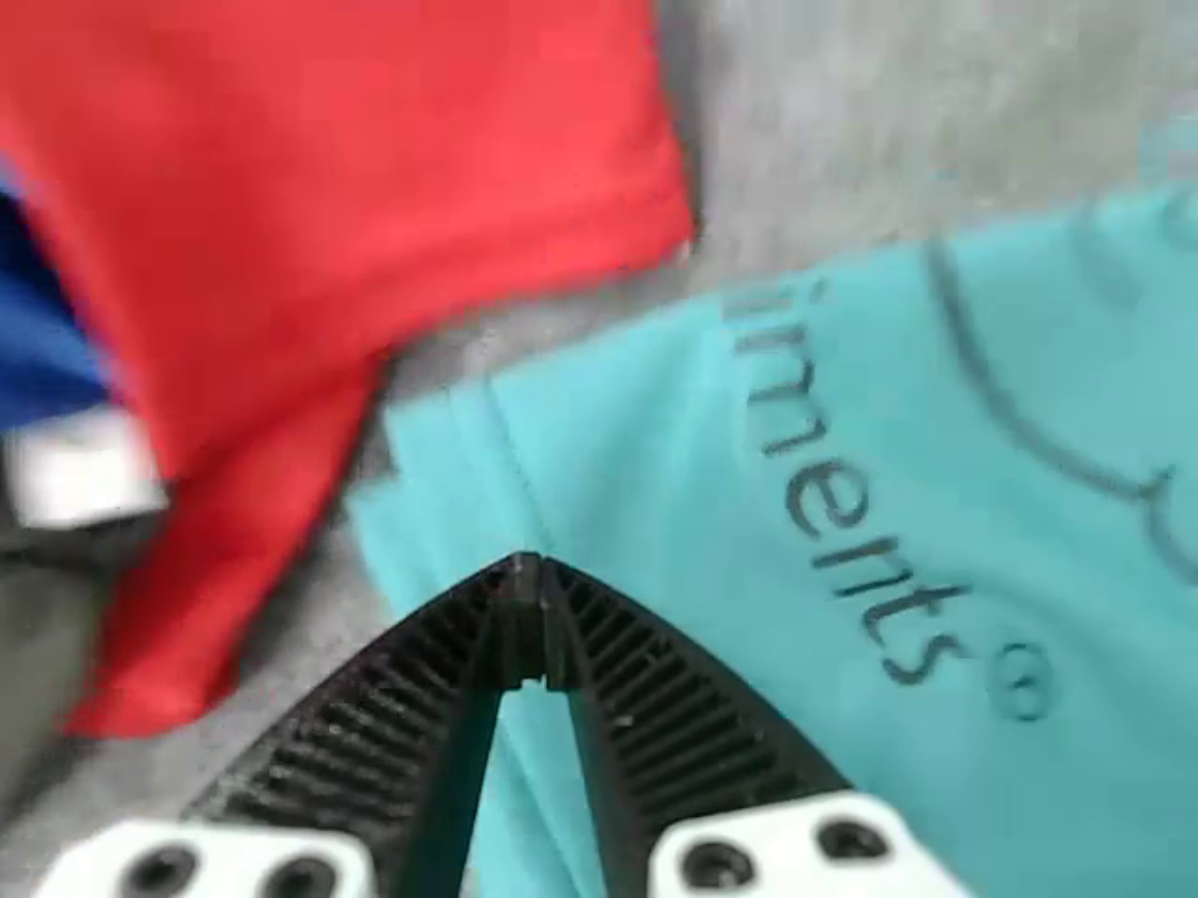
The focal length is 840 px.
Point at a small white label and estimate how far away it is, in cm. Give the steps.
Location: (81, 468)
Edge pixels: (69, 415), (94, 523)
Apparent size = sqrt((94 - 69)**2 + (523 - 415)**2) = 111 px
True size ~ 1.8 cm
Distance from the camera = focal length * true size / apparent size = 840 * 1.8 / 111 = 13.6 cm
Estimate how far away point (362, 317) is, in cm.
16.2
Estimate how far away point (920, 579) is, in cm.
15.4
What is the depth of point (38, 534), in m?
0.132
